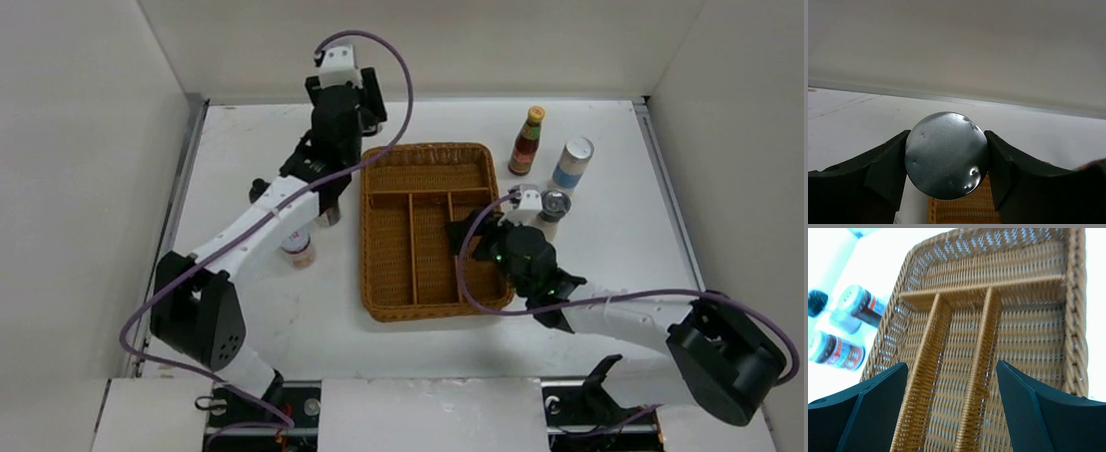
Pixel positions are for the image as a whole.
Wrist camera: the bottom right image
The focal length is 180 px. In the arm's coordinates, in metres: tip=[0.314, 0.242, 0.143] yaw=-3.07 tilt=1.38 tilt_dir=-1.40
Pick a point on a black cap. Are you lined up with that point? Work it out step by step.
Black cap: at (814, 303)
Spot straight below the gripper: (994, 391)
Error right in the picture ≈ -0.331 m
Error up in the picture ≈ 0.200 m
Picture right, in the arm's axes = (cos(yaw), sin(yaw)) = (cos(-3.07), sin(-3.07)) = (-0.997, -0.072)
Picture up, in the arm's axes = (-sin(yaw), cos(yaw)) = (0.072, -0.997)
Move = error right * picture right + error up * picture up = -0.331 * (-0.997, -0.072) + 0.200 * (0.072, -0.997) = (0.344, -0.176) m
Target = tip + move = (0.314, 0.242) + (0.344, -0.176) = (0.658, 0.066) m
Length of the move = sqrt(0.344^2 + (-0.176)^2) = 0.386 m
Lined up (within 0.02 m)? 0.386 >= 0.02, so no
